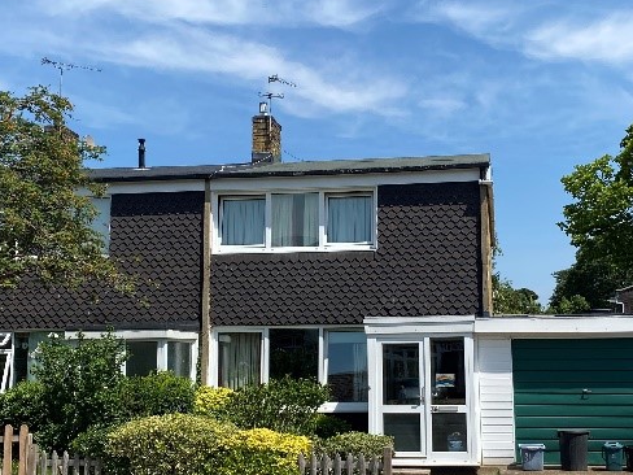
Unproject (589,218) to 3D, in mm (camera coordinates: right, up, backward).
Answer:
(5530, 379, -19596)

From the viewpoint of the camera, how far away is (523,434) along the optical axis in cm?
1650

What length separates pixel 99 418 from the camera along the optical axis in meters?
13.7

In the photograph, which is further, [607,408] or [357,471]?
[607,408]

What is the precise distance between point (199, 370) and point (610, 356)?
7.56 metres

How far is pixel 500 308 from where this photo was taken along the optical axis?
4048 cm

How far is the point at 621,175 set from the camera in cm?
1979

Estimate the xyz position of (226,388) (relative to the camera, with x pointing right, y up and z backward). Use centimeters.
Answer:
(-165, -278, -1808)

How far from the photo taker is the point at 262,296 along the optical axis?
18604 millimetres

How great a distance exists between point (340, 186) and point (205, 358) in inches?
164

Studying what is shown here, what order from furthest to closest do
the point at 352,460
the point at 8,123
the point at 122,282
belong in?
the point at 122,282, the point at 8,123, the point at 352,460

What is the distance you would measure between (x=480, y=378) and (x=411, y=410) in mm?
1365

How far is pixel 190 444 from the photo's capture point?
12.1 m

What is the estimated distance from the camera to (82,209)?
15.1 meters

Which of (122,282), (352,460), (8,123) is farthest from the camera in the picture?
(122,282)

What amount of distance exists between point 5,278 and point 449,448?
746 centimetres

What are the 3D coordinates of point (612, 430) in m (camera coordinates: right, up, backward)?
(4.96, -3.23, -16.17)

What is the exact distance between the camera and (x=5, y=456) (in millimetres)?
12419

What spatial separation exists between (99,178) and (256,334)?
4.44 meters

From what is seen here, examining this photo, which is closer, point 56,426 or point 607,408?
point 56,426

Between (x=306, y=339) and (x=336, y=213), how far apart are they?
2.46 metres

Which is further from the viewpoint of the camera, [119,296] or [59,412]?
[119,296]

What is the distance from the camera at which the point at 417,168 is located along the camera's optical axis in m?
18.0
